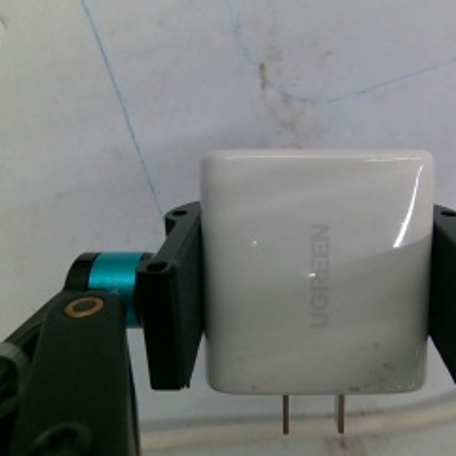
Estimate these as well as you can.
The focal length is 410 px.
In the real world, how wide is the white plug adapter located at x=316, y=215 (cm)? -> 5.0cm
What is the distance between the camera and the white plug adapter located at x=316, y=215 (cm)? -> 9.0cm
